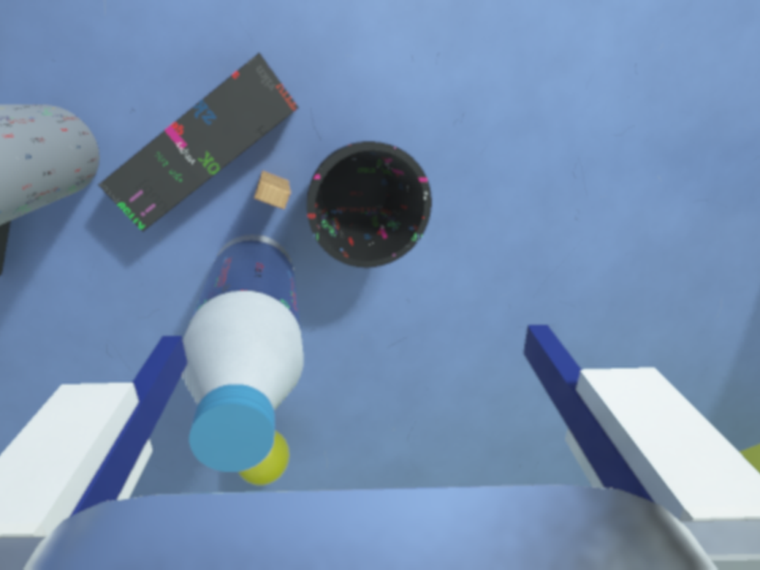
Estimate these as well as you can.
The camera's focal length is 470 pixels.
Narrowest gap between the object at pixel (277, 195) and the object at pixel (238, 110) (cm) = 1.7
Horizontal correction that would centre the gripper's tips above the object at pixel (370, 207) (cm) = 3.4
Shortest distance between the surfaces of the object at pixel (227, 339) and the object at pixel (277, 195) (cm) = 3.2
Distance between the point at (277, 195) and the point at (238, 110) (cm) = 5.3
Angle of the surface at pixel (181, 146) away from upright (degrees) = 90
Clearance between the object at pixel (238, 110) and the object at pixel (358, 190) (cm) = 3.1
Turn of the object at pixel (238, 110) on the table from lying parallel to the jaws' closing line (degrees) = 34
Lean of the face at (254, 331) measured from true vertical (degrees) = 23
